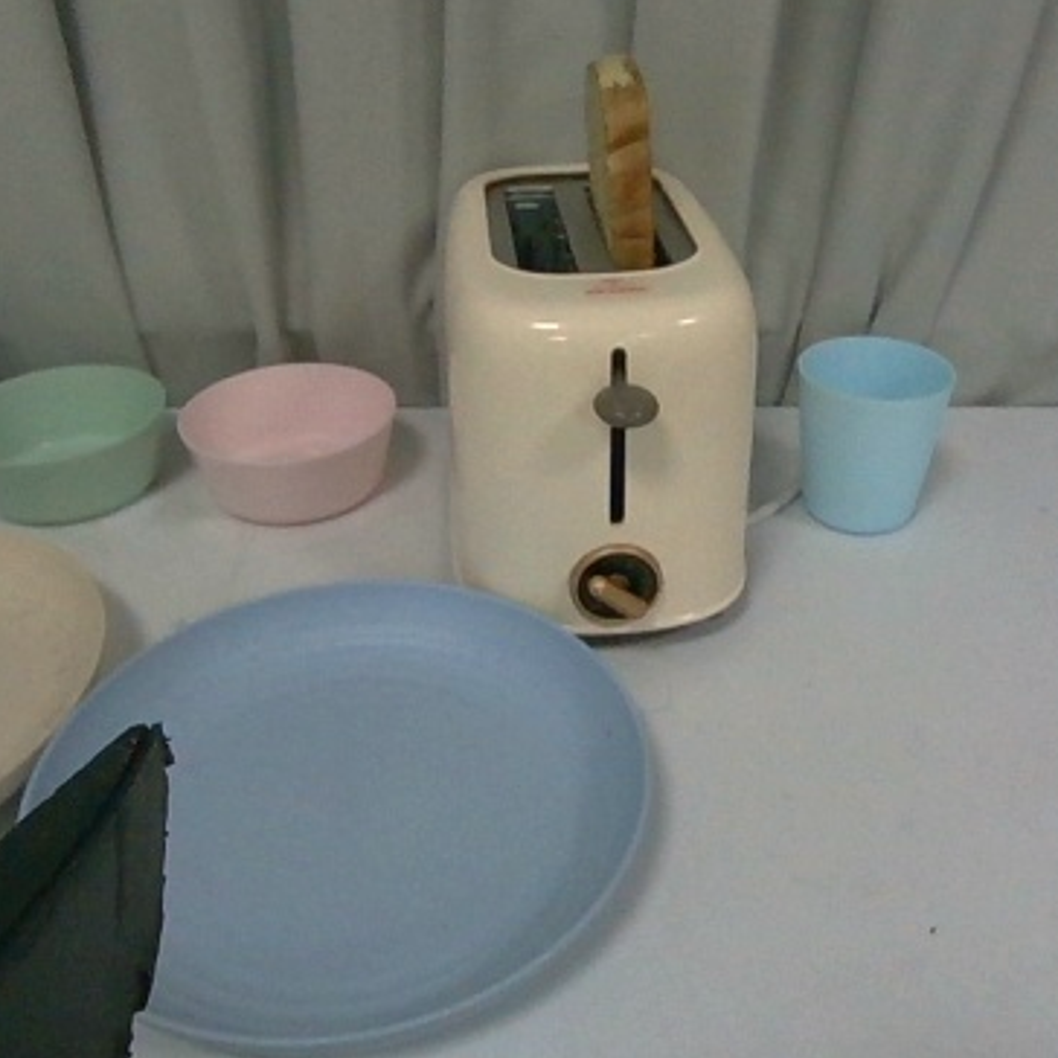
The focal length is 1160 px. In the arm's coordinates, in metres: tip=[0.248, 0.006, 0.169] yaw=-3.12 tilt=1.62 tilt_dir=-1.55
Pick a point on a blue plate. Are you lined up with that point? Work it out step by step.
Blue plate: at (411, 780)
Going straight down, the gripper lands: below the image
Gap right in the image ~ -0.050 m
Gap up in the image ~ 0.260 m
Image right, in the arm's axes = (cos(yaw), sin(yaw)) = (cos(-3.12), sin(-3.12)) = (-1.000, -0.022)
Image up, in the arm's axes = (-sin(yaw), cos(yaw)) = (0.022, -1.000)
Move = gap right * image right + gap up * image up = -0.050 * (-1.000, -0.022) + 0.260 * (0.022, -1.000) = (0.056, -0.259) m
Target = tip + move = (0.248, 0.006) + (0.056, -0.259) = (0.304, -0.253) m
Length of the move = sqrt(0.056**2 + (-0.259)**2) = 0.265 m
Lined up (within 0.02 m)? 0.265 >= 0.02, so no
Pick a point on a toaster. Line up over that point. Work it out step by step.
Toaster: at (597, 379)
Going straight down, the gripper lands: below the image
Gap right in the image ~ 0.024 m
Gap up in the image ~ 0.336 m
Image right, in the arm's axes = (cos(yaw), sin(yaw)) = (cos(-3.12), sin(-3.12)) = (-1.000, -0.022)
Image up, in the arm's axes = (-sin(yaw), cos(yaw)) = (0.022, -1.000)
Move = gap right * image right + gap up * image up = 0.024 * (-1.000, -0.022) + 0.336 * (0.022, -1.000) = (-0.017, -0.337) m
Target = tip + move = (0.248, 0.006) + (-0.017, -0.337) = (0.231, -0.331) m
Length of the move = sqrt((-0.017)**2 + (-0.337)**2) = 0.337 m
Lined up before the move (within 0.02 m)? 0.337 >= 0.02, so no
